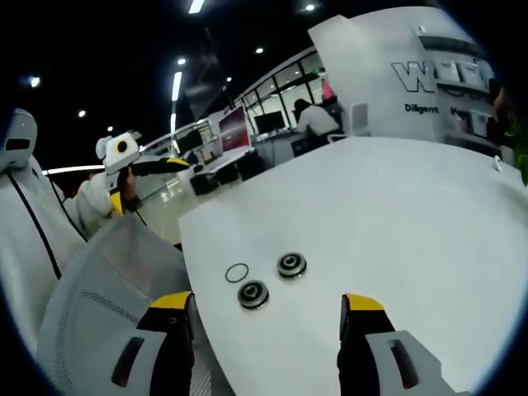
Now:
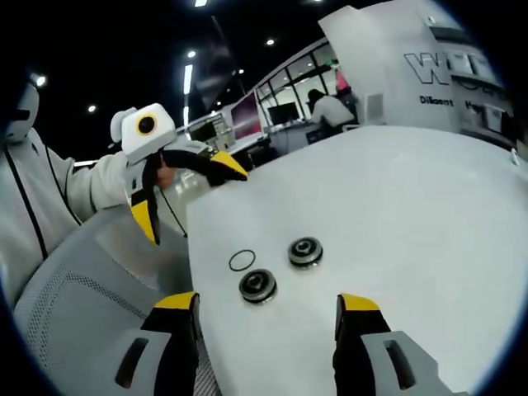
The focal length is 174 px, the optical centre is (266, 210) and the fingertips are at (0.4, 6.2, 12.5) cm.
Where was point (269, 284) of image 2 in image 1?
[262, 293]
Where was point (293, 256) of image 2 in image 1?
[281, 269]
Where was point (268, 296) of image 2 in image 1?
[262, 302]
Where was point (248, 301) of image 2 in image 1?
[246, 307]
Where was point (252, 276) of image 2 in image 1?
[248, 287]
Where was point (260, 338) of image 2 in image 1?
[258, 338]
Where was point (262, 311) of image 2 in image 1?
[259, 316]
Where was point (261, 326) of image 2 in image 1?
[259, 329]
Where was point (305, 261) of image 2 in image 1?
[292, 273]
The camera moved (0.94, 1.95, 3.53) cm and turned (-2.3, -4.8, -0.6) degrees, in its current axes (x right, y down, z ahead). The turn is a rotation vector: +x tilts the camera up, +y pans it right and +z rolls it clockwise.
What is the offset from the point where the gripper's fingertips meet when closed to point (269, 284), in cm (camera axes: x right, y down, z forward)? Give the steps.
In image 1: (262, 293)
Lens distortion: small
With the camera's turn undone = (262, 293) rotated by (2.3, 4.8, 0.6) degrees = (276, 285)
Disparity in x = 276 - 269 = 7 px, too small to triangulate
Depth by eye ~ 17.5 cm
Right of the camera ~ 0.4 cm
Down from the camera ~ 7.9 cm
From the fingertips = (right, down, depth) - fingertips = (0.4, 7.9, 17.5) - (0.4, 6.2, 12.5) = (0.0, 1.7, 5.0) cm
Between the fingers? no
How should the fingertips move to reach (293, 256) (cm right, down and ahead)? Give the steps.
In image 1: (281, 269)
Lens distortion: small
With the camera's turn undone = (281, 269) rotated by (2.3, 4.8, 0.6) degrees = (295, 262)
Disparity in y = 262 - 256 = 6 px, too small to triangulate
Depth by eye ~ 19.7 cm
Right of the camera ~ 3.2 cm
Down from the camera ~ 5.4 cm
From the fingertips = (right, down, depth) - fingertips = (3.2, 5.4, 19.7) - (0.4, 6.2, 12.5) = (2.8, -0.8, 7.2) cm
Between the fingers? no
